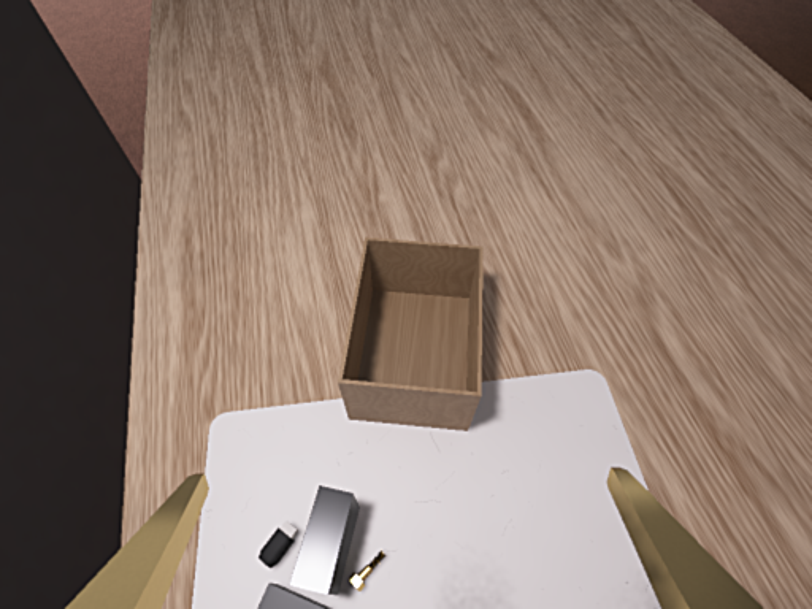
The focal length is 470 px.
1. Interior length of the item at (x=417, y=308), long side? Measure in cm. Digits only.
16
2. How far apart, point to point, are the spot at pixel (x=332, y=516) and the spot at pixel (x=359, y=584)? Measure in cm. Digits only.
7
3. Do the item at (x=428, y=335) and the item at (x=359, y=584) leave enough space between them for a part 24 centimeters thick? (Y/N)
N
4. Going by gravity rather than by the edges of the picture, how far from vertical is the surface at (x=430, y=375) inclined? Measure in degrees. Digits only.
90
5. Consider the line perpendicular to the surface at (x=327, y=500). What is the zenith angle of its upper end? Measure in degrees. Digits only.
0
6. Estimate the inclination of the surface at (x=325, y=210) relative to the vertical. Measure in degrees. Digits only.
90
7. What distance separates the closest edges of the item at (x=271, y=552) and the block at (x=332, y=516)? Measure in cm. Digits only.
2
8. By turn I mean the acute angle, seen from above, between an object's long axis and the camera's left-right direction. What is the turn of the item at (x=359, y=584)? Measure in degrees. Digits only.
45
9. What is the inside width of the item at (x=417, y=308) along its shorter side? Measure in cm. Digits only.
11
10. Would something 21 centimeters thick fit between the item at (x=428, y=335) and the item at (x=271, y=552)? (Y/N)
N
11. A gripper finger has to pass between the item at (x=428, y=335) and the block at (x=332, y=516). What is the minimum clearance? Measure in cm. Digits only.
8
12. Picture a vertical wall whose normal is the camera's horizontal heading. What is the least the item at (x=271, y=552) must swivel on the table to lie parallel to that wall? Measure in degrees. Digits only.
55
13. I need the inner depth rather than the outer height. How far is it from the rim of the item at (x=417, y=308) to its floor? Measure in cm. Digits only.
9
